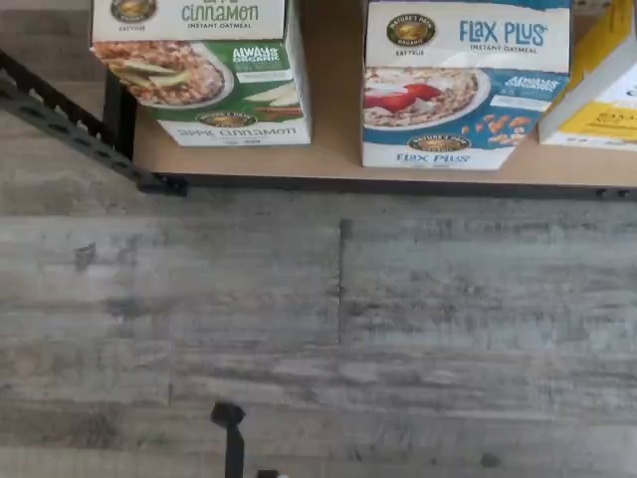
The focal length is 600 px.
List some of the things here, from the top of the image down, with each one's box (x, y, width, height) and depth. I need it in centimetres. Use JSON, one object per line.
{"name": "blue oatmeal box", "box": [363, 0, 208, 170], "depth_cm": 38.6}
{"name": "green oatmeal box", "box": [91, 0, 221, 146], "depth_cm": 40.8}
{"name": "yellow box", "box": [538, 0, 99, 151], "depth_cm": 44.7}

